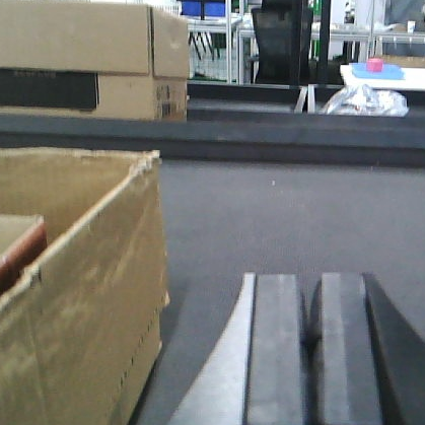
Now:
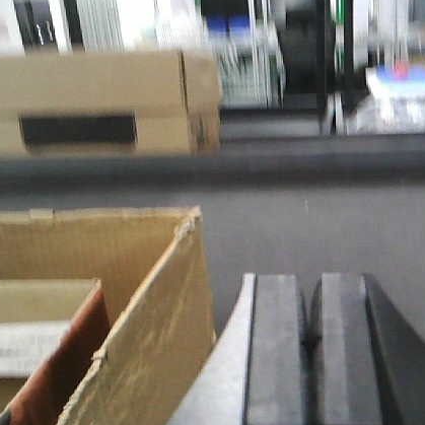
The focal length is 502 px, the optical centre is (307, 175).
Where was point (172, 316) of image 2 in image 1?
[121, 258]
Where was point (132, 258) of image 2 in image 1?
[81, 202]
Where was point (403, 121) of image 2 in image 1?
[374, 108]
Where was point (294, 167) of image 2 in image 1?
[262, 140]
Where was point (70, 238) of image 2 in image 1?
[13, 177]
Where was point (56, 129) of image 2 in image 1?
[10, 82]
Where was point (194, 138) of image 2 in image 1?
[159, 104]
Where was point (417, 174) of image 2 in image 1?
[386, 156]
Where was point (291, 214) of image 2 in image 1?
[256, 186]
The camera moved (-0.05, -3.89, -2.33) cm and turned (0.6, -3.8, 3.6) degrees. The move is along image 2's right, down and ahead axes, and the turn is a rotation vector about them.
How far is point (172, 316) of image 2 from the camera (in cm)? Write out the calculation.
In image 1: (121, 258)
Lens distortion: small
With the camera's turn undone = (121, 258) rotated by (-0.6, 3.8, -3.6) degrees = (163, 272)
Parallax in y = 272 - 316 = -44 px
Pixels from centre = 272 - 175 = 97 px
Depth = (focal length * move down - pixels from centre * move ahead) / parallax = (502 * (-3.89) - 97 * (-2.33)) / (-44) = (-1952.78 - (-226.01)) / (-44) = -1726.77 / (-44) = 39.2 cm
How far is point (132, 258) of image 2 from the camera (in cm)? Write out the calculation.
In image 1: (81, 202)
Lens distortion: small
With the camera's turn undone = (81, 202) rotated by (-0.6, 3.8, -3.6) degrees = (122, 219)
Parallax in y = 219 - 258 = -39 px
Pixels from centre = 219 - 175 = 44 px
Depth = (focal length * move down - pixels from centre * move ahead) / parallax = (502 * (-3.89) - 44 * (-2.33)) / (-39) = (-1952.78 - (-102.52)) / (-39) = -1850.26 / (-39) = 47.4 cm
